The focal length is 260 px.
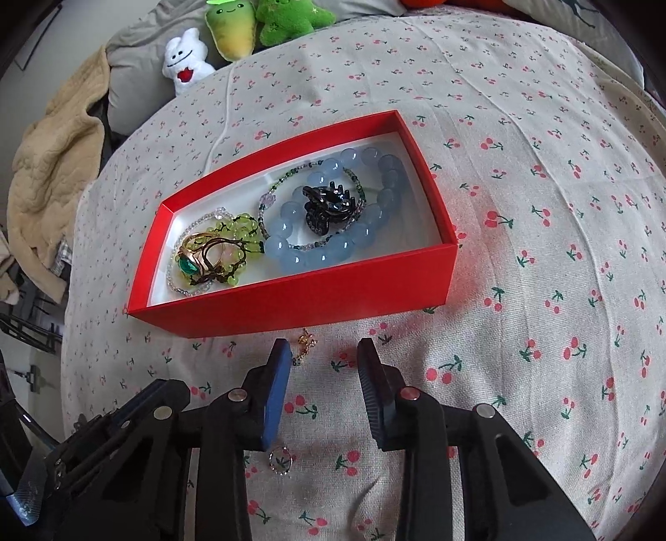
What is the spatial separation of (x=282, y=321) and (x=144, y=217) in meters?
0.268

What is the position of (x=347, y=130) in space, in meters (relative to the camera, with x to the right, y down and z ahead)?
(0.013, -0.086, 0.127)

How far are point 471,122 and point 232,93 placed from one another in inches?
12.73

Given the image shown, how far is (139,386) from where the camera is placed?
0.167 m

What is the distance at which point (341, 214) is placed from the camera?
0.382 ft

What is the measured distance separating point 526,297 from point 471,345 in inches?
1.57

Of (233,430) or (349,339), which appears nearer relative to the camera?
(233,430)

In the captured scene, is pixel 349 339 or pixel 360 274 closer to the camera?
pixel 360 274

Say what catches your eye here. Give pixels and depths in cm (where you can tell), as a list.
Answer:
- black clip [328, 207]: 11.5 cm
- small gold earring [306, 341]: 14.0 cm
- beaded ring [281, 460]
- beige blanket [50, 175]
- green-stone ring [190, 264]
- open red box [316, 308]: 11.7 cm

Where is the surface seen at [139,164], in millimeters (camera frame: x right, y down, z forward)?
(-334, -210, 333)

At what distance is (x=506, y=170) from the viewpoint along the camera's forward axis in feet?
0.434

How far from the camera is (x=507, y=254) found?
11.4 cm

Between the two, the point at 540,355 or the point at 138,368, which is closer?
the point at 540,355

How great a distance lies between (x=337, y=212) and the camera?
0.378 feet

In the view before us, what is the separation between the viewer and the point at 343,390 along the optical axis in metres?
0.124

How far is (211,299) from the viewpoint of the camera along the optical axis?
106 millimetres

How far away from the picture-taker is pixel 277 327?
0.466 feet

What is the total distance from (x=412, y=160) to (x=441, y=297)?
2.64 inches
